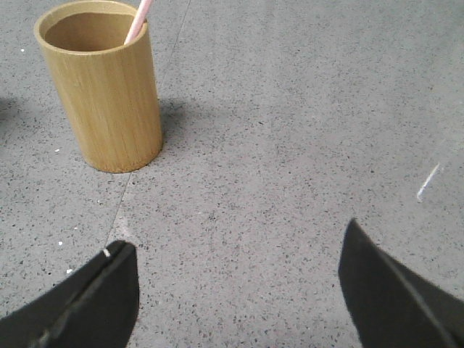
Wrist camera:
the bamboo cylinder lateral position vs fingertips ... left by 97 mm
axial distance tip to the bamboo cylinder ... 173 mm
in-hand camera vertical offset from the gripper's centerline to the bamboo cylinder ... up by 39 mm
